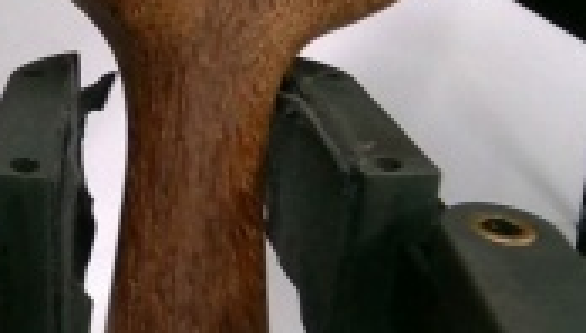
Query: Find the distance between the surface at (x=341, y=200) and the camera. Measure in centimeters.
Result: About 8.1 cm
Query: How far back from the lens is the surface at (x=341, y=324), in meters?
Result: About 0.087 m
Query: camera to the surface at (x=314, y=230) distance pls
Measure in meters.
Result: About 0.088 m
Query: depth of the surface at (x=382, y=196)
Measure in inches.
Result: About 3.2 in
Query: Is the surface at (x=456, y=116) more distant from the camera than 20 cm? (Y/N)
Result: Y
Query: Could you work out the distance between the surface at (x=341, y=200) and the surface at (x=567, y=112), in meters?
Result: About 0.404 m
